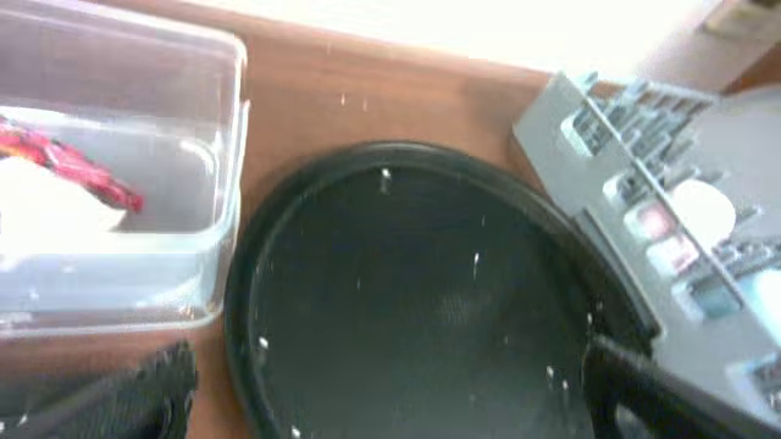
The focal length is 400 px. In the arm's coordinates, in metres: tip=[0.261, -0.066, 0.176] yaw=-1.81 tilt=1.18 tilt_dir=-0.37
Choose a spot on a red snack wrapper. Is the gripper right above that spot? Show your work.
Red snack wrapper: at (73, 165)
Spot straight below the gripper: below the image
Gap right in the image ≈ -0.175 m
Gap up in the image ≈ 0.158 m
Image right, in the arm's axes = (cos(yaw), sin(yaw)) = (cos(-1.81), sin(-1.81)) = (-0.237, -0.972)
Image up, in the arm's axes = (-sin(yaw), cos(yaw)) = (0.972, -0.237)
Move = gap right × image right + gap up × image up = -0.175 × (-0.237, -0.972) + 0.158 × (0.972, -0.237) = (0.195, 0.133) m
New position = tip + move = (0.261, -0.066) + (0.195, 0.133) = (0.456, 0.067) m
Length of the move = √(0.195² + 0.133²) = 0.236 m
Lined up (within 0.02 m)? 0.236 ≥ 0.02, so no
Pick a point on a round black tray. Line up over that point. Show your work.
Round black tray: at (403, 306)
Spot straight below the gripper: below the image
Gap right in the image ≈ 0.070 m
Gap up in the image ≈ 0.119 m
Image right, in the arm's axes = (cos(yaw), sin(yaw)) = (cos(-1.81), sin(-1.81)) = (-0.237, -0.972)
Image up, in the arm's axes = (-sin(yaw), cos(yaw)) = (0.972, -0.237)
Move = gap right × image right + gap up × image up = 0.070 × (-0.237, -0.972) + 0.119 × (0.972, -0.237) = (0.099, -0.096) m
New position = tip + move = (0.261, -0.066) + (0.099, -0.096) = (0.360, -0.162) m
Length of the move = √(0.099² + (-0.096)²) = 0.138 m
Lined up before the move (within 0.02 m)? 0.138 ≥ 0.02, so no
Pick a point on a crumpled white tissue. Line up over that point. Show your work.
Crumpled white tissue: at (49, 212)
Spot straight below the gripper: below the image
Gap right in the image ≈ -0.175 m
Gap up in the image ≈ 0.123 m
Image right, in the arm's axes = (cos(yaw), sin(yaw)) = (cos(-1.81), sin(-1.81)) = (-0.237, -0.972)
Image up, in the arm's axes = (-sin(yaw), cos(yaw)) = (0.972, -0.237)
Move = gap right × image right + gap up × image up = -0.175 × (-0.237, -0.972) + 0.123 × (0.972, -0.237) = (0.161, 0.141) m
New position = tip + move = (0.261, -0.066) + (0.161, 0.141) = (0.422, 0.075) m
Length of the move = √(0.161² + 0.141²) = 0.214 m
Lined up before the move (within 0.02 m)? 0.214 ≥ 0.02, so no
